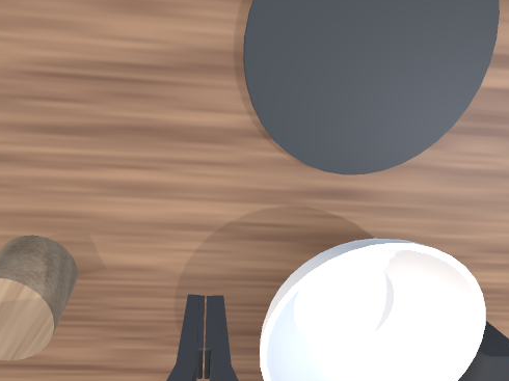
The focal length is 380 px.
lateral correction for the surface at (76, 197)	left: 0.059 m
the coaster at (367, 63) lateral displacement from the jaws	right: 0.064 m
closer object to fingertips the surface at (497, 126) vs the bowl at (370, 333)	the bowl
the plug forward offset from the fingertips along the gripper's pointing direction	0.008 m
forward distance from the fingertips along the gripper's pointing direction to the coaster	0.072 m
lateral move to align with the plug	right: 0.132 m
